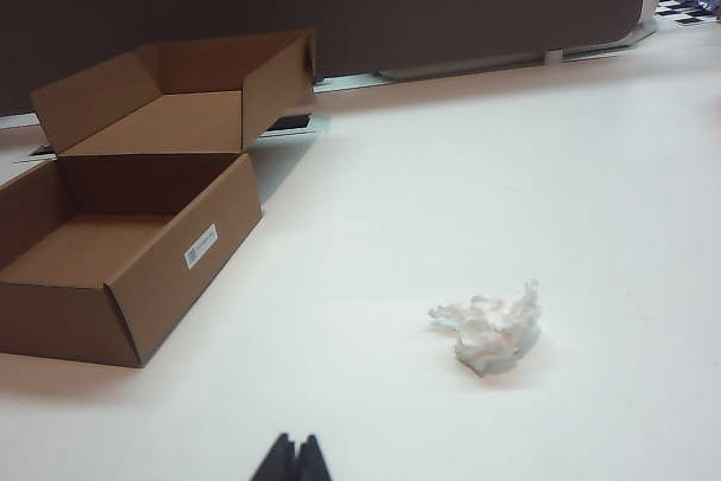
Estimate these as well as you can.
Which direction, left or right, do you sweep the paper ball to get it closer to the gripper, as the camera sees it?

left

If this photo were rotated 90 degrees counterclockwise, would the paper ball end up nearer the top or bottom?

top

